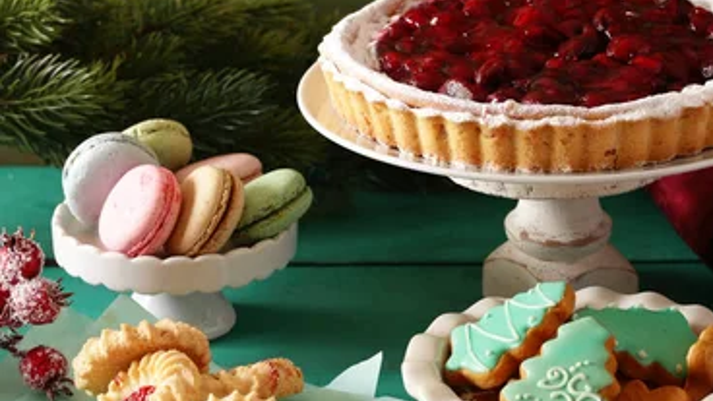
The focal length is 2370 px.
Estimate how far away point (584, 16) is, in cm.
130.7
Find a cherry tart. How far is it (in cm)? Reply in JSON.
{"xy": [553, 68], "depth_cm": 124.3}
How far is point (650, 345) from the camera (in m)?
1.138
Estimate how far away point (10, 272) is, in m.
1.191
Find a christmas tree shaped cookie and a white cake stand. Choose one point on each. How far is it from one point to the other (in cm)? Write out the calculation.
Christmas tree shaped cookie: pixel (506, 336), depth: about 114.0 cm
White cake stand: pixel (171, 274), depth: about 123.2 cm
Difference in the image plane: about 17.2 cm
Depth difference = 123.2 - 114.0 = 9.2 cm
Straight-line distance = sqrt(difference in the image plane^2 + depth difference^2) = sqrt(17.2^2 + 9.2^2) = 19.5 cm
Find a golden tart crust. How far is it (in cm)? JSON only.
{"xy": [549, 124], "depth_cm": 119.5}
